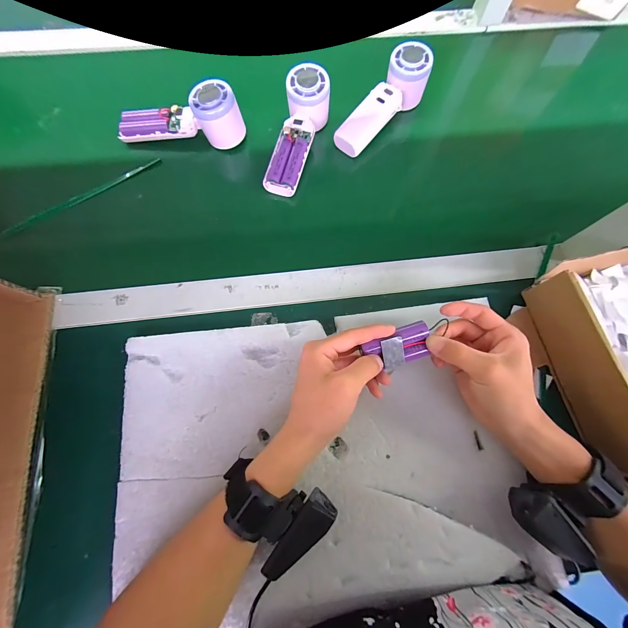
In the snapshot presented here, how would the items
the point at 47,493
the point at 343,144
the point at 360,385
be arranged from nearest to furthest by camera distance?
the point at 360,385, the point at 47,493, the point at 343,144

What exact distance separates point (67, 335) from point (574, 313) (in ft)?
1.723

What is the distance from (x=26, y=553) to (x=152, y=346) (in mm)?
212

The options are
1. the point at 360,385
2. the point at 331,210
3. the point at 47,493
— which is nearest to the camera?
the point at 360,385

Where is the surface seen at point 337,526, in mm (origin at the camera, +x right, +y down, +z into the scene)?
(21, 197, 259)

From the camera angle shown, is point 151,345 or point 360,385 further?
point 151,345

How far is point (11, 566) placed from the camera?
254 mm

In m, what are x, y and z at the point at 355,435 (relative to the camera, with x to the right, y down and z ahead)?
(0.042, 0.125, 0.289)

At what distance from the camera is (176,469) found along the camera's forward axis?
0.277m

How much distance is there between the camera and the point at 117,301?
1.091 feet

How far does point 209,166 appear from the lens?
434mm

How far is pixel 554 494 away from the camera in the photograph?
0.237 meters

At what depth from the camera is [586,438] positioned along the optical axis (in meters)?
0.289

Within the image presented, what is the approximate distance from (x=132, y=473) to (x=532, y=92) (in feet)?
3.045

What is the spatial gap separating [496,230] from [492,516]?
359mm

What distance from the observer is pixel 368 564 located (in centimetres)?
24.5

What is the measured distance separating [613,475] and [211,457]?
0.347m

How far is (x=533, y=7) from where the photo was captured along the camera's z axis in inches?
18.69

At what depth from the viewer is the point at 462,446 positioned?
0.286 meters

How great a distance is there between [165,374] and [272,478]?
16.1 centimetres

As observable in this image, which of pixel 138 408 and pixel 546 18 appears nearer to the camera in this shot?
pixel 138 408

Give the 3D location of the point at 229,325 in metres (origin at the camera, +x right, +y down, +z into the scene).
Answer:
(-0.098, 0.014, 0.331)
